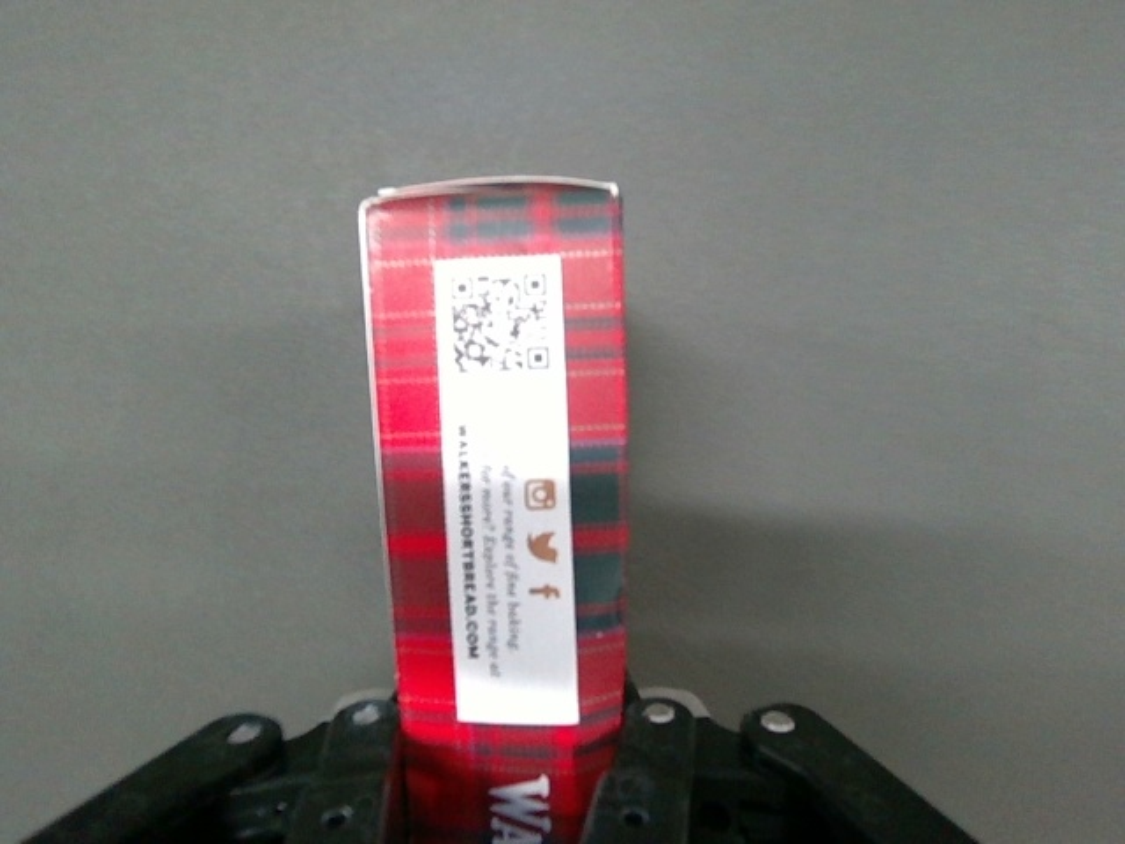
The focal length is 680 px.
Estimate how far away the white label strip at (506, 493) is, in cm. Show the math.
Physical size ≈ 7.4 cm
Edge pixels: (497, 257), (516, 722)
Apparent size = √((516 − 497)² + (722 − 257)²) = 465 px
Depth = focal length × physical size / apparent size = 680 × 7.4 / 465 = 10.8 cm
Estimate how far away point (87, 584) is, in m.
0.219
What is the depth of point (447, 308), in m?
0.102
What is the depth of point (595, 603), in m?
0.109
